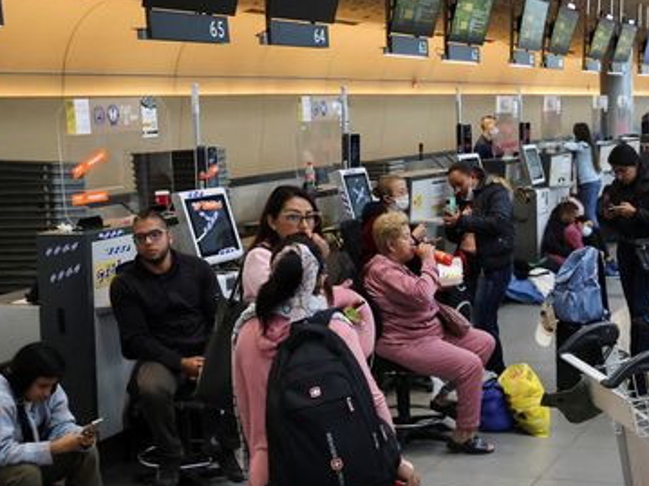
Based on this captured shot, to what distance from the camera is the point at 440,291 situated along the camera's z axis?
801 cm

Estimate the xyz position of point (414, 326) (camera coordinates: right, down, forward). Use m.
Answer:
(0.51, 0.47, 6.66)

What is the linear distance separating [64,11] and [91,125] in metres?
3.66

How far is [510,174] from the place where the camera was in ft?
45.6

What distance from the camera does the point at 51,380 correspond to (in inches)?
205

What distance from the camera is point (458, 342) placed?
277 inches

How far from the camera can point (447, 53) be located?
35.3 feet

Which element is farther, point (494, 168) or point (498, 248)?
point (494, 168)

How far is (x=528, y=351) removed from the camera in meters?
9.46

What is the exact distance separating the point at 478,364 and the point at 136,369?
6.20 ft

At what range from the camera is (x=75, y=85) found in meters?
12.0

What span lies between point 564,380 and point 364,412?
4006mm

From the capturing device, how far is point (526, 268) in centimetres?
1276

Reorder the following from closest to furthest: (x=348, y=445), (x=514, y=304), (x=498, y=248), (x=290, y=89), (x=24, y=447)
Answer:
(x=348, y=445) < (x=24, y=447) < (x=498, y=248) < (x=514, y=304) < (x=290, y=89)

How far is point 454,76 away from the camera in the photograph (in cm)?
2141

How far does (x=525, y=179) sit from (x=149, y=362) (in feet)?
27.2

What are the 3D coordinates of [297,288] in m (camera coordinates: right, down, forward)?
(-0.09, 0.15, 3.94)

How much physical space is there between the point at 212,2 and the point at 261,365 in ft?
12.1

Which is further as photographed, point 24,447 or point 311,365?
point 24,447

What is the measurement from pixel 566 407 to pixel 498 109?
39.5 feet

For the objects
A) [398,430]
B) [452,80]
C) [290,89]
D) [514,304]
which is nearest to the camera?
[398,430]

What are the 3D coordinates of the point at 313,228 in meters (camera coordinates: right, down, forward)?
(-0.06, -0.08, 7.02)

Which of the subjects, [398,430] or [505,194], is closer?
[398,430]
